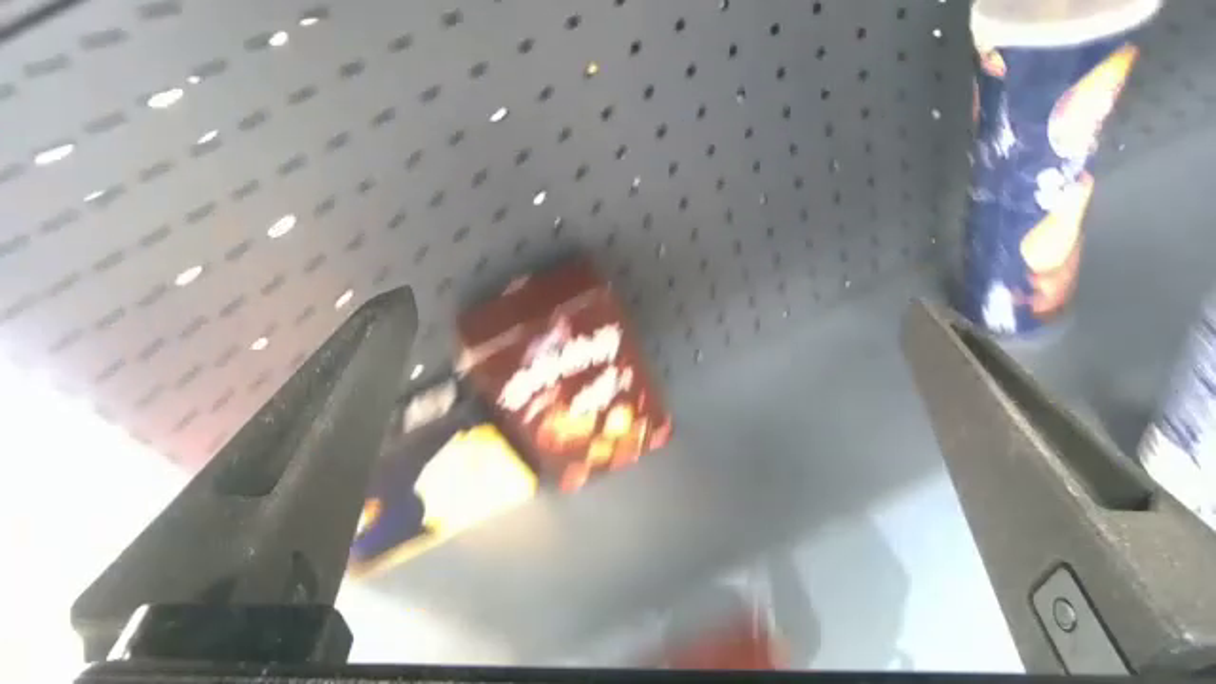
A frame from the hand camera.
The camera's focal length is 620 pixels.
**How far should the jaws open to grab the brown box?
a) 9.4 centimeters b) 5.6 centimeters**
a

**Quick check: how far is the blue can located at x=1049, y=86 from the brown box located at x=551, y=354?
a) 49.1 centimeters b) 28.0 centimeters c) 86.0 centimeters d) 16.0 centimeters**
b

